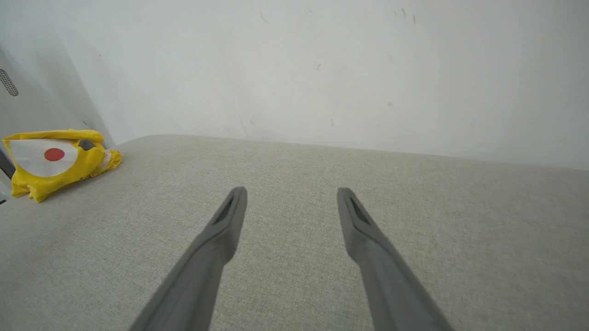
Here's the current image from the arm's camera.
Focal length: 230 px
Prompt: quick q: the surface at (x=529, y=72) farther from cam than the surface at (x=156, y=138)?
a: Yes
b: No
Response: b

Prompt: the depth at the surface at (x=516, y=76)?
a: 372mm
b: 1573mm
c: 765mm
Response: a

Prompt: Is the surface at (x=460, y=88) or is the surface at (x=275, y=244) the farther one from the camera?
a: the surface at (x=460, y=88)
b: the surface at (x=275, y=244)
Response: a

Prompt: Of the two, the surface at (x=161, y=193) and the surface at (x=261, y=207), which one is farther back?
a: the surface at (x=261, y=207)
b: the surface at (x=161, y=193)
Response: b

